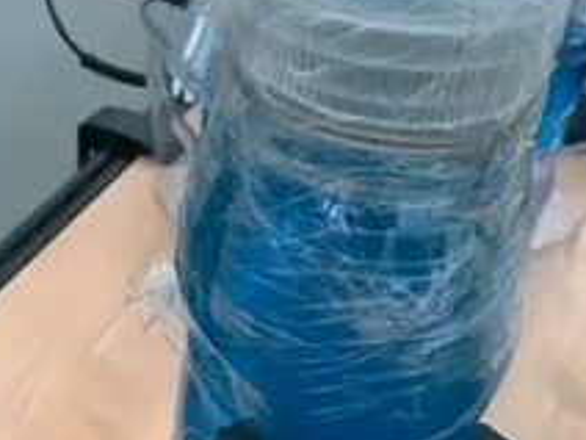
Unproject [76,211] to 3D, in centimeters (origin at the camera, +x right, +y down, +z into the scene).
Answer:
(-11.7, -0.4, 48.2)

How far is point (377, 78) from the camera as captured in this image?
82mm

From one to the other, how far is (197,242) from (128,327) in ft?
1.100

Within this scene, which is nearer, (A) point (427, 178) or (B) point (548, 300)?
(A) point (427, 178)

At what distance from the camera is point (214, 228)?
0.096 metres

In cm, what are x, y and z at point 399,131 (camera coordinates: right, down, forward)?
(1.0, -0.8, 8.4)

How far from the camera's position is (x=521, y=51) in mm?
83

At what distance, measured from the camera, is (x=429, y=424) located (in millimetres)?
95

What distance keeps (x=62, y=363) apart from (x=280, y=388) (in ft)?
1.069

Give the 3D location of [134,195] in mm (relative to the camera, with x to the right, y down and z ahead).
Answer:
(-89, -13, 500)

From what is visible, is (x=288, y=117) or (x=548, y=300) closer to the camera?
(x=288, y=117)

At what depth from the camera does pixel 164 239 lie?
0.476 metres

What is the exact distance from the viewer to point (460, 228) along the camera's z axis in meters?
0.090

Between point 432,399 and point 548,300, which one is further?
point 548,300

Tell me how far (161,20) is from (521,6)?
1.282ft

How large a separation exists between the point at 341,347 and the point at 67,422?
1.014ft

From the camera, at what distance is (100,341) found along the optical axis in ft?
1.357

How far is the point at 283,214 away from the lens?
0.089 metres

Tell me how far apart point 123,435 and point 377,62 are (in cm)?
32.1

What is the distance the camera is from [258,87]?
3.40 inches
